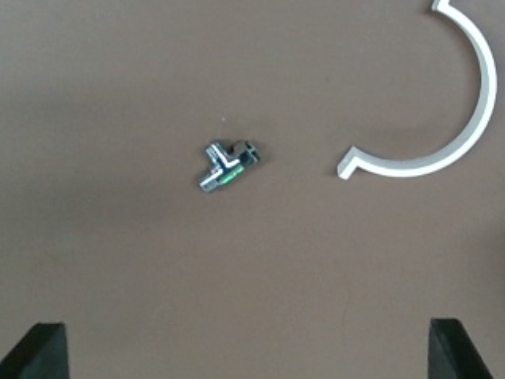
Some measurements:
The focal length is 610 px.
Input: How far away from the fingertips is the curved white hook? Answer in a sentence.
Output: The gap is 388 mm.
